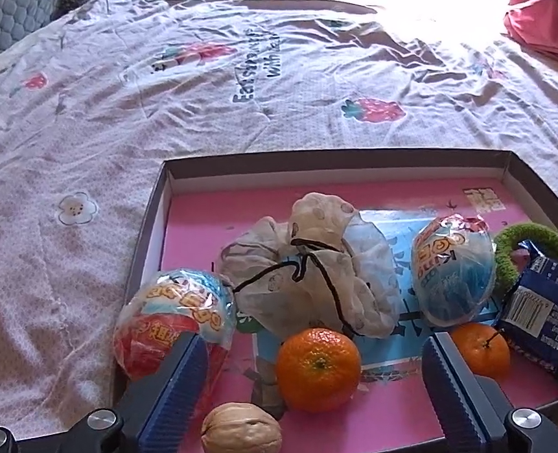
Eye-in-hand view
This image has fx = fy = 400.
Prompt: Find the real distance, not the image one, between the spot at (131,90) and the walnut at (241,433). (in inches) No need to be exact.
Response: 16 inches.

Prompt: When you look at this photo, can you tell me which of the two, the shallow tray at (526,173) or the spot at (505,452), is positioned farther away from the camera that took it?
Response: The shallow tray at (526,173).

Prompt: Find the white drawstring bag. Give the pixel, then the depth in inches.
Response: (319,273), 8 inches

Prompt: Which of the spot at (400,70) and the spot at (528,402) is the camera farther from?
Response: The spot at (400,70).

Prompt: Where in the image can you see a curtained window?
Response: Curtained window not visible.

Prompt: How far away from the viewer does the spot at (243,171) sit? (in inches) No need to be exact.
Response: 12 inches.

